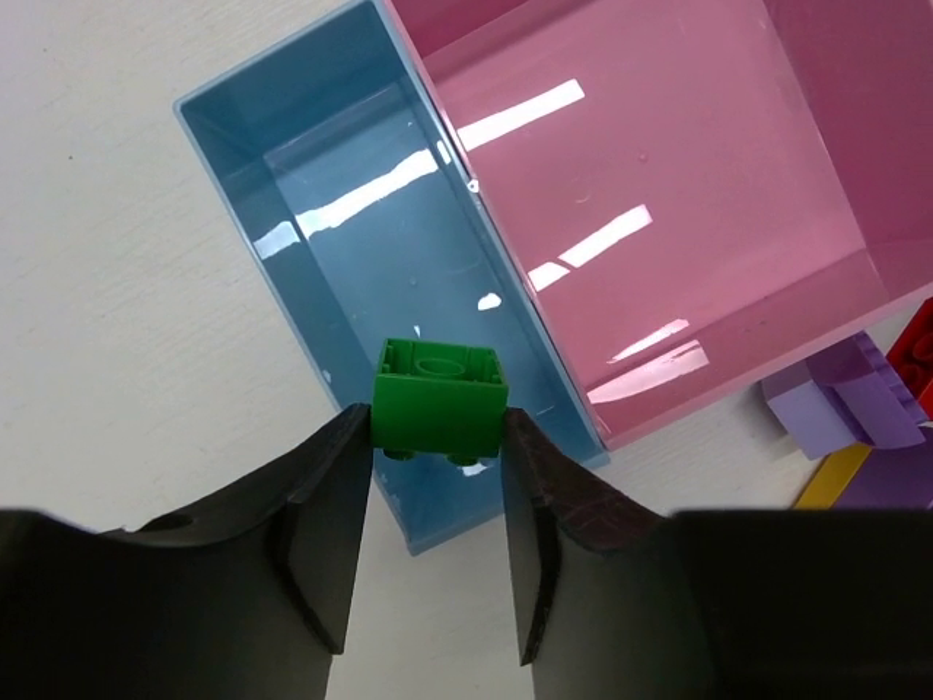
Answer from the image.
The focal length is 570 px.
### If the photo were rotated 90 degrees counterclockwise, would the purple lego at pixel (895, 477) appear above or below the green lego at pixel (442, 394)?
above

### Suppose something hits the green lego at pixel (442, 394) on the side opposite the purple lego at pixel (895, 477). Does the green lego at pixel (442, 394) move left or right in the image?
right

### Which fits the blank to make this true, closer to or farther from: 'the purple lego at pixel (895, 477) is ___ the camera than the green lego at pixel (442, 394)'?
farther from

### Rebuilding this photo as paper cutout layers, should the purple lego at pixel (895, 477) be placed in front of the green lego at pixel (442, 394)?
no

